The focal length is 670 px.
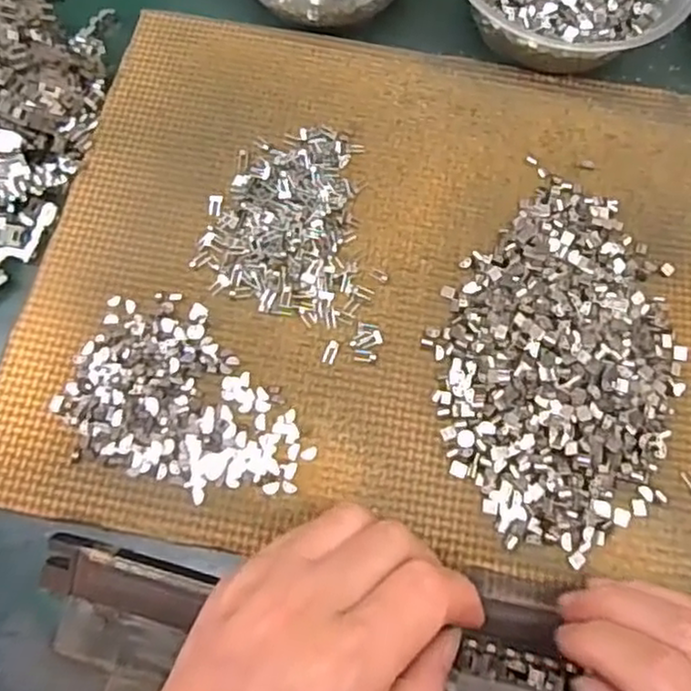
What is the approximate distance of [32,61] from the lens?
1.085ft

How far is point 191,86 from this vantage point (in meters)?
0.356

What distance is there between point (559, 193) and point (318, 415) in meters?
0.164

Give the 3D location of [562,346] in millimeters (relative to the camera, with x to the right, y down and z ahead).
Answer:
(98, -2, 304)

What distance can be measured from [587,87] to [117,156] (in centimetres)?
26.1

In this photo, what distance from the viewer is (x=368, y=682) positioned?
237 mm

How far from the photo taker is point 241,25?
365mm

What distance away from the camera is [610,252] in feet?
1.056

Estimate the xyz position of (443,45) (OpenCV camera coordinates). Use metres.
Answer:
(0.062, -0.189, 0.387)

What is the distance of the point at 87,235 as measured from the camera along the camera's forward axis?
341 mm

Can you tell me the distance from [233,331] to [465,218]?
0.419 feet

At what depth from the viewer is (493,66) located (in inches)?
13.92

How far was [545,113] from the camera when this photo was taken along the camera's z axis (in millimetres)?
348

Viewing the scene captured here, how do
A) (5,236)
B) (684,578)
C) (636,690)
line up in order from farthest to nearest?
(5,236), (684,578), (636,690)

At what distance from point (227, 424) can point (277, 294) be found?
0.062 meters

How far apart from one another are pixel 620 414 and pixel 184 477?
19.1cm

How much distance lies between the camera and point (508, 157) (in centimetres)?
34.5

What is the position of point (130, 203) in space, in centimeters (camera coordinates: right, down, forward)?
(-11.0, -7.6, 34.4)

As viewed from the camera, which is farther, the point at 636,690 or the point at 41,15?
the point at 41,15

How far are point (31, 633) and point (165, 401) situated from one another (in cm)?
9.9

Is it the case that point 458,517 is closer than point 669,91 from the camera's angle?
Yes

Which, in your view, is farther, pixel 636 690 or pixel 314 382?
pixel 314 382

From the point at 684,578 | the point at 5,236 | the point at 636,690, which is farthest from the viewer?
the point at 5,236
